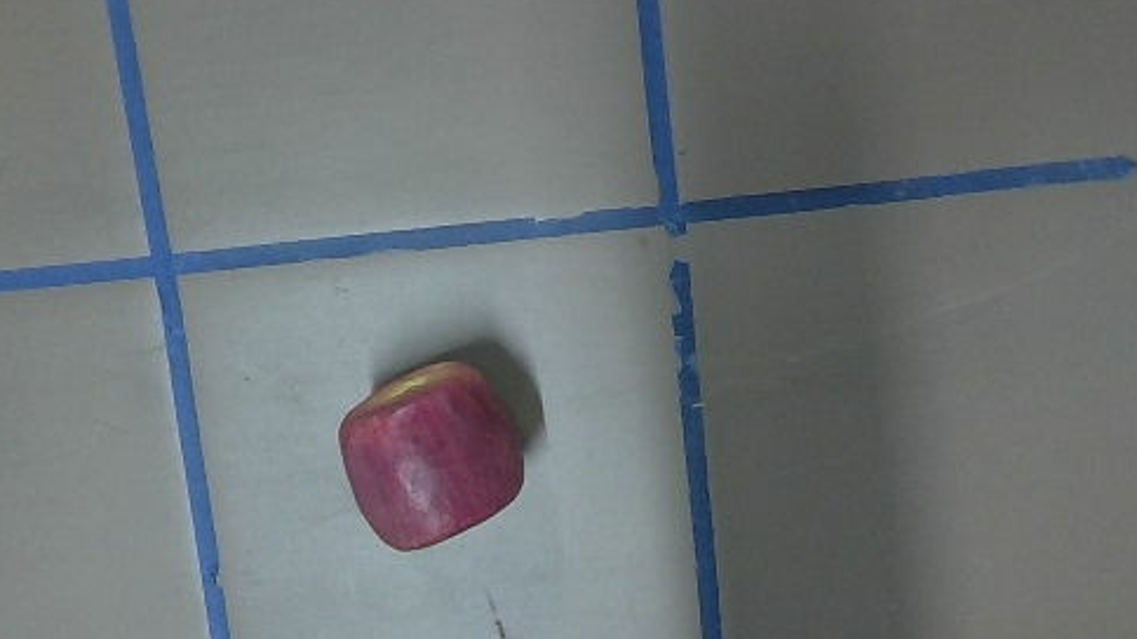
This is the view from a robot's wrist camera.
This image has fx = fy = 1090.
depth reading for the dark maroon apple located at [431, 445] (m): 0.449
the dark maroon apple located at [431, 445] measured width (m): 0.072
